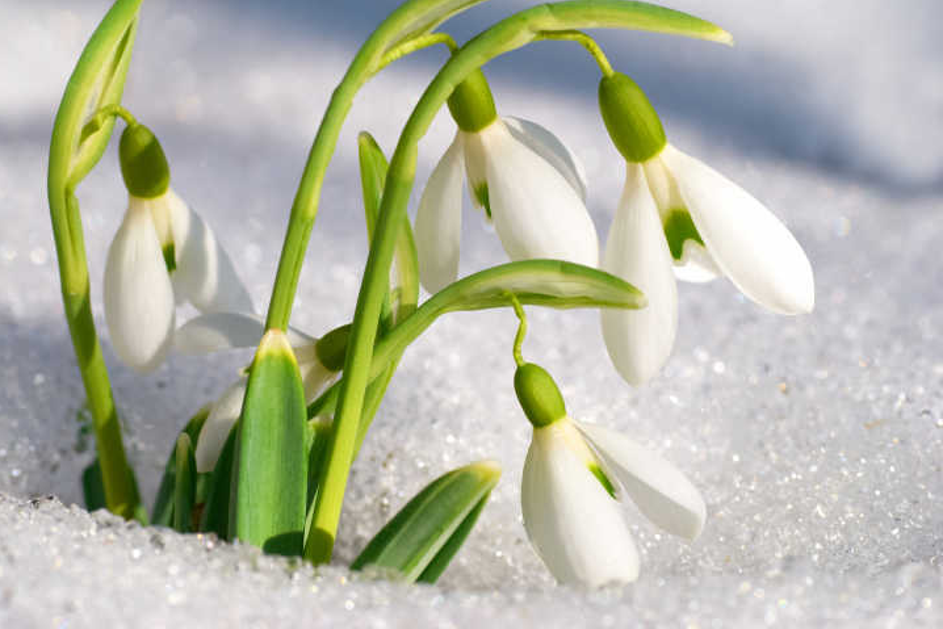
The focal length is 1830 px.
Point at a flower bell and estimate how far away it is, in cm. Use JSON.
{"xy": [683, 235], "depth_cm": 19.4}
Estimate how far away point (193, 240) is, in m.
0.215
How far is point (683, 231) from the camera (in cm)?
19.3
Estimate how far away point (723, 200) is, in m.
0.188
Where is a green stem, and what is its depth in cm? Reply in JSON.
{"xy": [399, 196], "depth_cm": 19.2}
